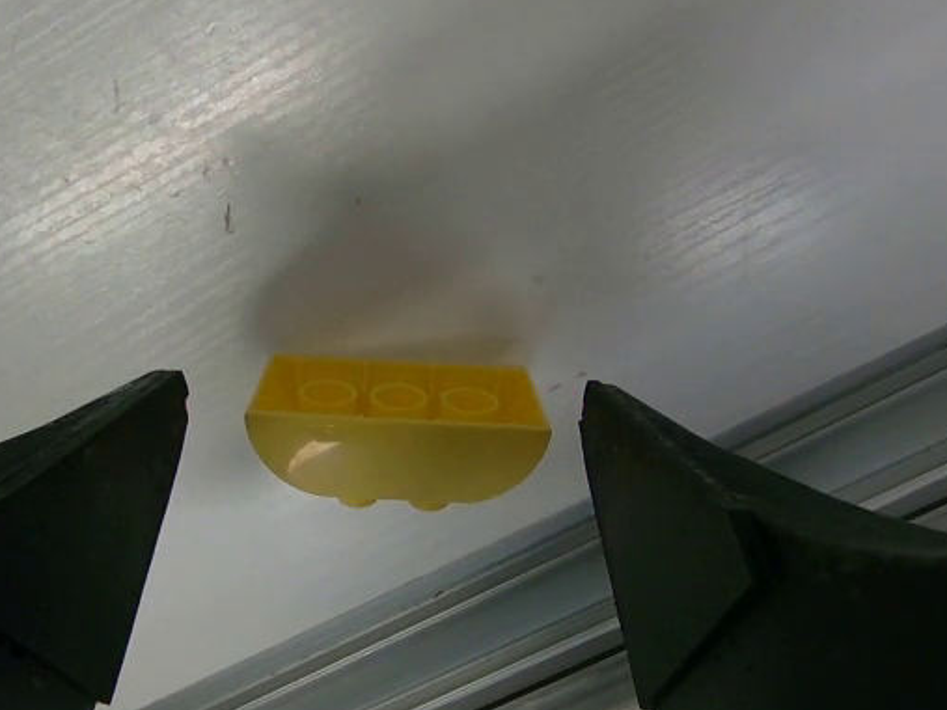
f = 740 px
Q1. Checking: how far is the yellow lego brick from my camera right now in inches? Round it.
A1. 6 in

